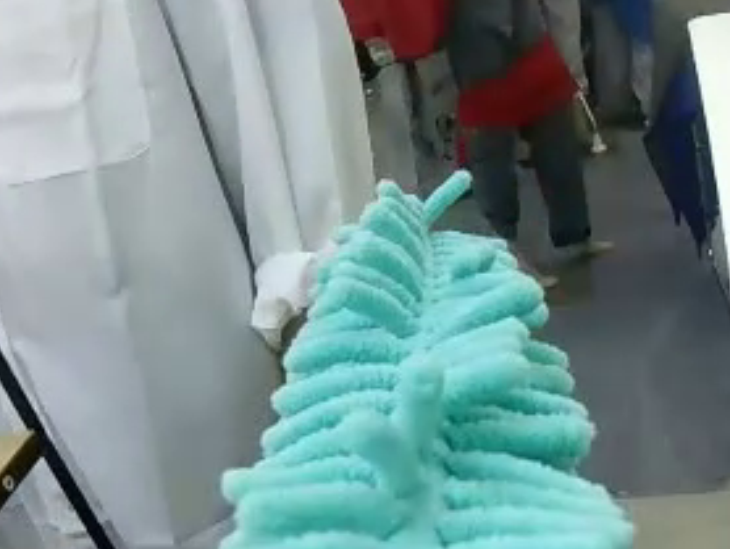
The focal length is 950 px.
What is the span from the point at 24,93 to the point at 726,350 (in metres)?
1.65

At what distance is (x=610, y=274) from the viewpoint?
2288mm

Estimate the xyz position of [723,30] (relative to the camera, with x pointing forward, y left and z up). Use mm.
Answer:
(1331, -532, 381)

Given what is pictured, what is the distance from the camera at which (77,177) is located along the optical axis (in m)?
0.59

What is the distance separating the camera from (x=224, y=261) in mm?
650

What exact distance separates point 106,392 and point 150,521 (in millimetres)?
112

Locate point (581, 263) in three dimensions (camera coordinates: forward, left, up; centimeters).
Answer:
(238.7, -55.4, 3.4)

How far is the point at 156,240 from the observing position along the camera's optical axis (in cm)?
61.6

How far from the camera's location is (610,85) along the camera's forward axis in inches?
120.02

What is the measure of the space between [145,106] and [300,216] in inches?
5.04

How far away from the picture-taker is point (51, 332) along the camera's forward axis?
24.83 inches

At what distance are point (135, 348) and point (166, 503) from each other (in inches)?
4.96

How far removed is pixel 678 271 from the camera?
87.75 inches

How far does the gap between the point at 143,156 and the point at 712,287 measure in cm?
180.2

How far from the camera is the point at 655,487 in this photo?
158.2cm

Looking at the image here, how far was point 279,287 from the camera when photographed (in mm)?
633

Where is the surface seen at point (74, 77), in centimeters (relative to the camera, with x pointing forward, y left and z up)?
(57.0, 18.1, 12.7)

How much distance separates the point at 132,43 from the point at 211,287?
17.6 centimetres
